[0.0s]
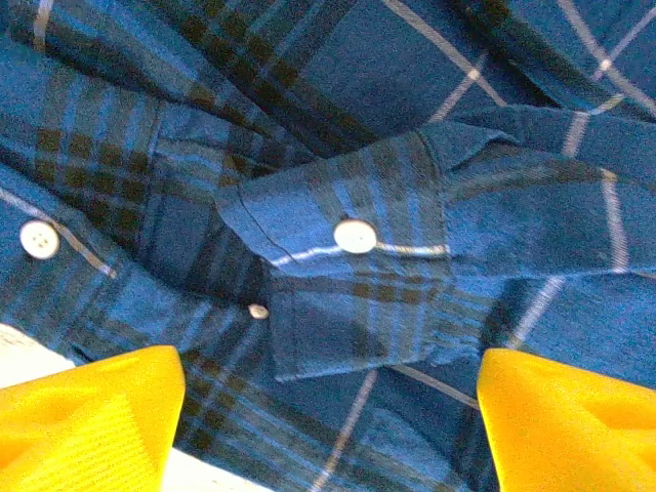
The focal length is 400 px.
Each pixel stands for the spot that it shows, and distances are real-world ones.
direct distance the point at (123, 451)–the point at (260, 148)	9 cm
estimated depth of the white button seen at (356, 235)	12 cm
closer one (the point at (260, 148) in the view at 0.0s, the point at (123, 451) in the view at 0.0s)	the point at (123, 451) in the view at 0.0s
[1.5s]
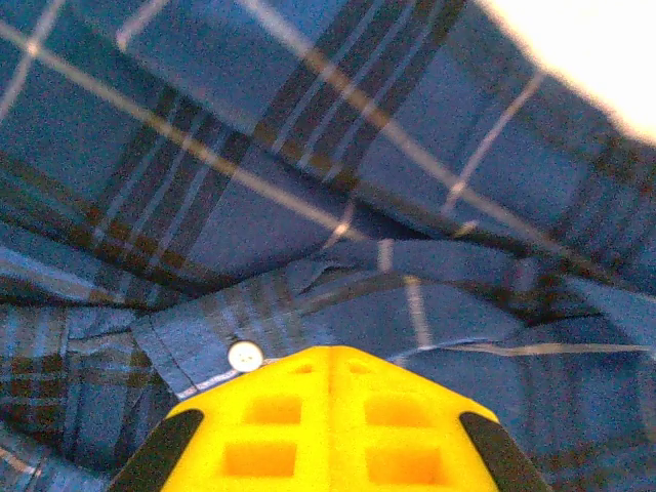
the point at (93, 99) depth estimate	14 cm
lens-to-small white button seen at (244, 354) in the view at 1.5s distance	15 cm
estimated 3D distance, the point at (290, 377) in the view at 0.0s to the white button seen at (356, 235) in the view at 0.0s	7 cm
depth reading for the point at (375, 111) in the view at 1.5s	15 cm
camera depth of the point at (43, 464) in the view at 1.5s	14 cm
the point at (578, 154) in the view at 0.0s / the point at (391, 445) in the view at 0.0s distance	13 cm
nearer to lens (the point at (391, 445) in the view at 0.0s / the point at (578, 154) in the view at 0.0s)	the point at (578, 154) in the view at 0.0s
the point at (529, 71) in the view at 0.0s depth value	13 cm
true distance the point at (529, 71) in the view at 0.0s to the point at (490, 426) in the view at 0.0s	11 cm
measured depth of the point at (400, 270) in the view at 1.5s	15 cm
